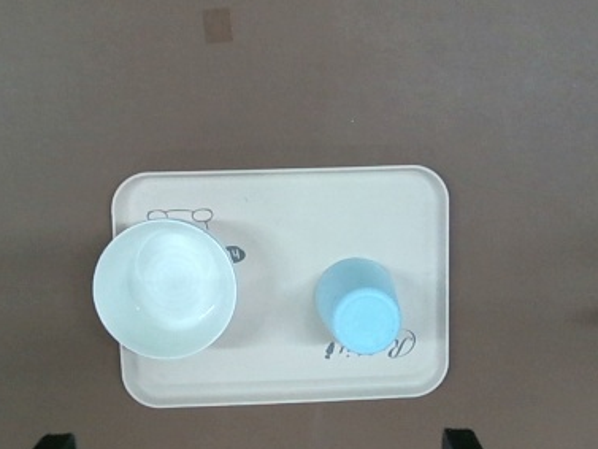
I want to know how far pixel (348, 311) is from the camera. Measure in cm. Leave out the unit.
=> 48.9
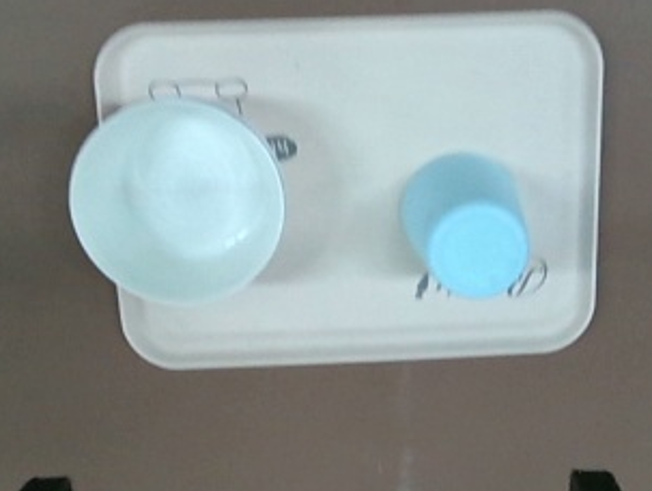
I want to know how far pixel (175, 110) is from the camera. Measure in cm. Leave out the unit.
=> 48.3
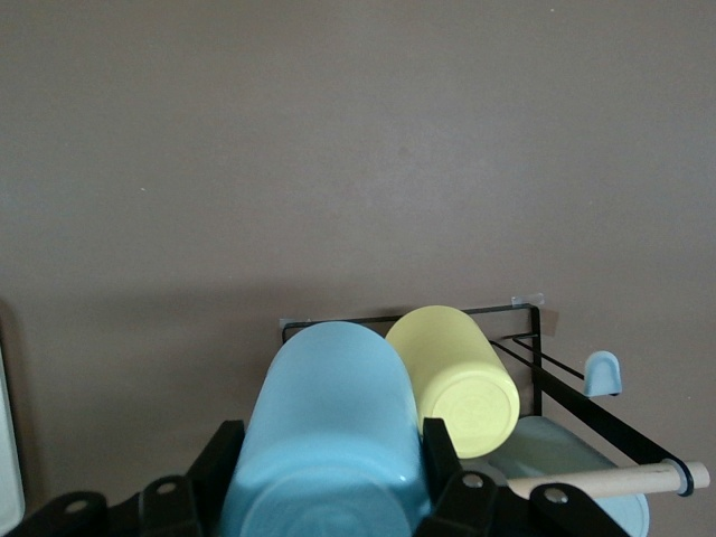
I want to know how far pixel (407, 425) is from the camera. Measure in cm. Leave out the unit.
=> 13.5
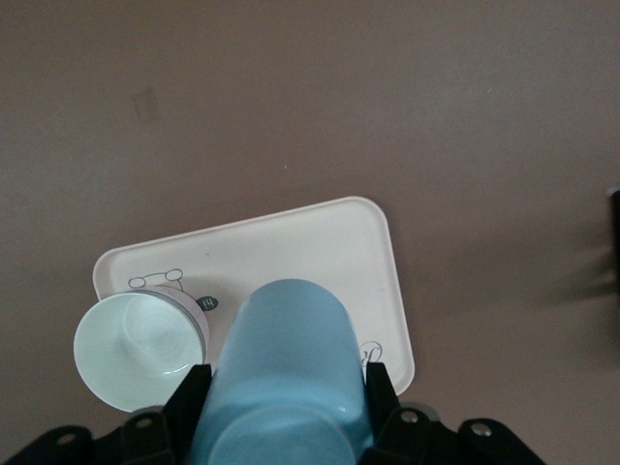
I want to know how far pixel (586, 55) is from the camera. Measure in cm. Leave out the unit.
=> 34.9
